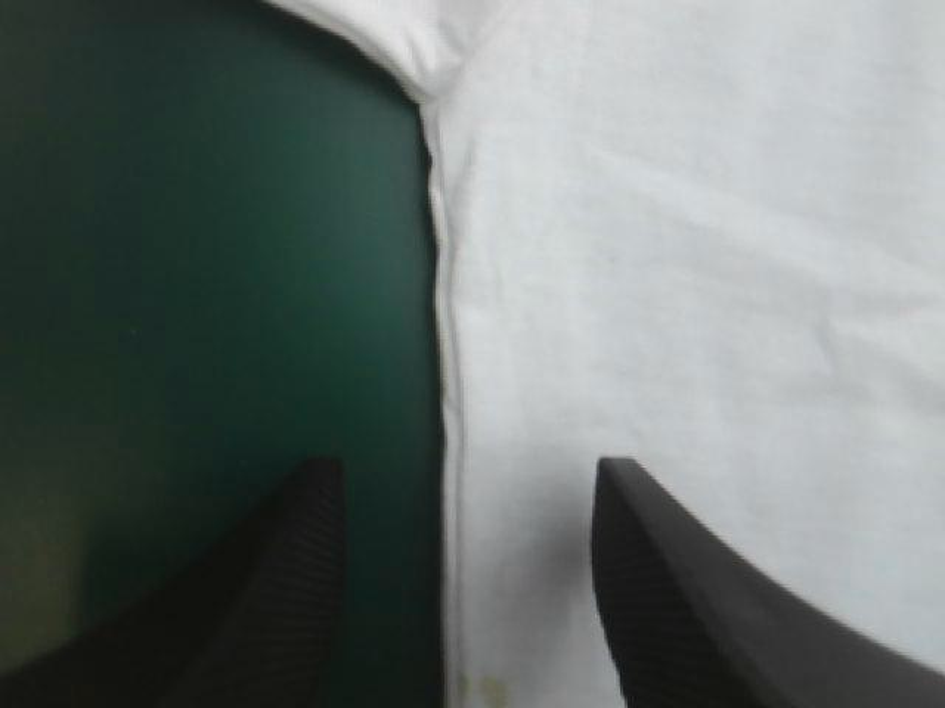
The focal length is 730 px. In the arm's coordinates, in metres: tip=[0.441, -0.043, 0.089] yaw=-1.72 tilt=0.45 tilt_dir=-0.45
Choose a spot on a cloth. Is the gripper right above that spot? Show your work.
Cloth: at (694, 266)
Spot straight below the gripper: (471, 503)
Error right in the image: about 0.041 m
Error up in the image: about 0.041 m
Image right, in the arm's axes = (cos(yaw), sin(yaw)) = (cos(-1.72), sin(-1.72)) = (-0.149, -0.989)
Image up, in the arm's axes = (-sin(yaw), cos(yaw)) = (0.989, -0.149)
Move = error right * image right + error up * image up = 0.041 * (-0.149, -0.989) + 0.041 * (0.989, -0.149) = (0.034, -0.047) m
Goal = tip + move = (0.441, -0.043) + (0.034, -0.047) = (0.475, -0.090) m
Length of the move = sqrt(0.034^2 + (-0.047)^2) = 0.058 m
Lined up (within 0.02 m)? 0.058 >= 0.02, so no
